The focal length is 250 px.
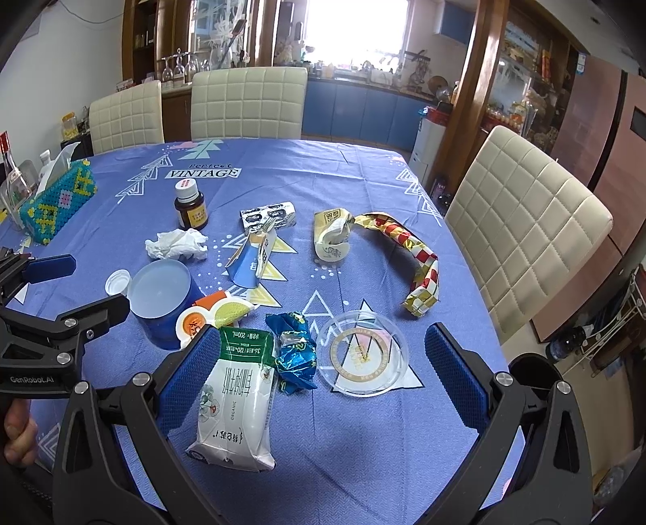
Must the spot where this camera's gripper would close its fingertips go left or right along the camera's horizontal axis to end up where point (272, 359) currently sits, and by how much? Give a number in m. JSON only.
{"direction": "left", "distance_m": 0.039}

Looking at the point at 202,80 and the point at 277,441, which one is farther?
the point at 202,80

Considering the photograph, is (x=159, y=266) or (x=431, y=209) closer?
(x=159, y=266)

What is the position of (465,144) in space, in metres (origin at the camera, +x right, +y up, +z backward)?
(1.060, 0.845, -1.476)

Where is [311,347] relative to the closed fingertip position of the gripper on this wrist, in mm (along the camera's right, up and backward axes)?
(-10, -37, -69)

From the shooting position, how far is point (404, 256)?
32.8cm

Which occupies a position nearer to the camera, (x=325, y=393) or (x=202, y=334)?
(x=202, y=334)

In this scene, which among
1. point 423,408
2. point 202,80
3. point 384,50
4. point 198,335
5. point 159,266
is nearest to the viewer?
point 198,335

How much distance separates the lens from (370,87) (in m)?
2.404

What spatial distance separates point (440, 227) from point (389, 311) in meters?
0.214

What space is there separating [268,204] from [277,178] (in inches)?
3.51

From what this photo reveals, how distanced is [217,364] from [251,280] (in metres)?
0.114

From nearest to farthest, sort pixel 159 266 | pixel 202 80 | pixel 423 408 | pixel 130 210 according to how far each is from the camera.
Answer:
1. pixel 423 408
2. pixel 159 266
3. pixel 130 210
4. pixel 202 80

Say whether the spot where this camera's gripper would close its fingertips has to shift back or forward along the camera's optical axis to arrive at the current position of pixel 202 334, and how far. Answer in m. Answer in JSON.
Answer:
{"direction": "back", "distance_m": 0.034}

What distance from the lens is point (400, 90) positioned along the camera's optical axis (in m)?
2.566

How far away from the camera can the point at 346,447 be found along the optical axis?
162mm

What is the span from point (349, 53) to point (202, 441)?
3611 millimetres

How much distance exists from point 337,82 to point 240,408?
311.8 centimetres

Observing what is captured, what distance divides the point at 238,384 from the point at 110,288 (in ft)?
0.726

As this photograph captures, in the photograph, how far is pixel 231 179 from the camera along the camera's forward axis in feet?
1.401

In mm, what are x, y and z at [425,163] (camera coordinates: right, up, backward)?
(896, 830, -1912)

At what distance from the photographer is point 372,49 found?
2333mm

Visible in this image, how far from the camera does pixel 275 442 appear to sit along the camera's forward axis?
0.521ft

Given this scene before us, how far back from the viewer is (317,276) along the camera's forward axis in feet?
0.949

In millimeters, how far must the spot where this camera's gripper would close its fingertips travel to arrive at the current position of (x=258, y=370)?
76

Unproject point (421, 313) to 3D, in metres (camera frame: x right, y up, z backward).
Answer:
(0.107, -0.059, -0.249)

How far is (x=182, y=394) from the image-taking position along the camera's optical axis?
0.070 meters
